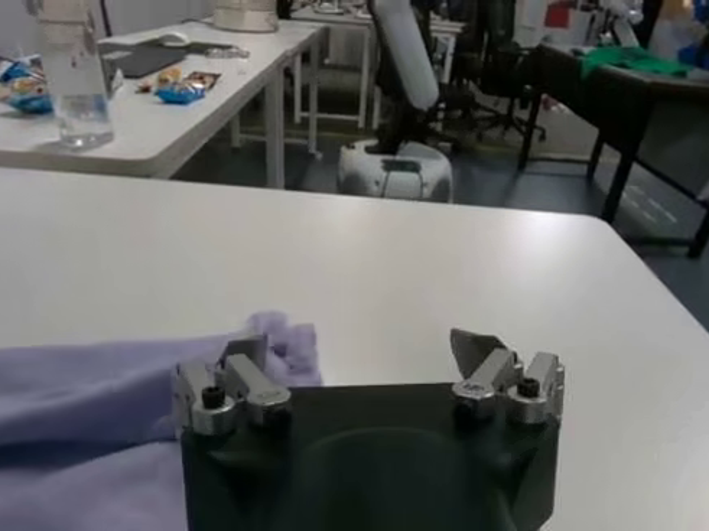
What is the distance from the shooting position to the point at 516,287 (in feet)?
1.49

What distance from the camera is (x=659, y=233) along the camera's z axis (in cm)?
239.9

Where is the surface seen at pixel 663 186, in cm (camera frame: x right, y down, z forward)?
(198.8, -50.6, 299.1)

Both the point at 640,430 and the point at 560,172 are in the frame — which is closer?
the point at 640,430

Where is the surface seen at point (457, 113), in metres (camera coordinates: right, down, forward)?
(0.838, -1.240, 3.879)

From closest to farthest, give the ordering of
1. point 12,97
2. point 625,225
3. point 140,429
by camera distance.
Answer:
point 140,429 < point 12,97 < point 625,225

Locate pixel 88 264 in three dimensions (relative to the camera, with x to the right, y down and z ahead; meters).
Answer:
(-0.241, -0.001, 0.441)

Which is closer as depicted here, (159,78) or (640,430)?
(640,430)

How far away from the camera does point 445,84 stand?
3633 millimetres

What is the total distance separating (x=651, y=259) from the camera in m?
2.19

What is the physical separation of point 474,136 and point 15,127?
3.44m

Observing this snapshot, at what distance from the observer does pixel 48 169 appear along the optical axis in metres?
0.67

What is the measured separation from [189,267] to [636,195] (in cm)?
306.9

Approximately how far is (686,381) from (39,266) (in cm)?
54.8

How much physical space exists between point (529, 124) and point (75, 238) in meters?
3.04

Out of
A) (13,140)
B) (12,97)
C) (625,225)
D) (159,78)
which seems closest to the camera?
(13,140)

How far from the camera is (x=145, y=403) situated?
11.41 inches

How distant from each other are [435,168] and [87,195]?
6.313 ft

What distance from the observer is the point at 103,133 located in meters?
0.70

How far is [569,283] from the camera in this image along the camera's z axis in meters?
0.47

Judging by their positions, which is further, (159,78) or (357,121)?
(357,121)

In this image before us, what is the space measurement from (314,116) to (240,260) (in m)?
2.98

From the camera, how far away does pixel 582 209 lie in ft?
8.73
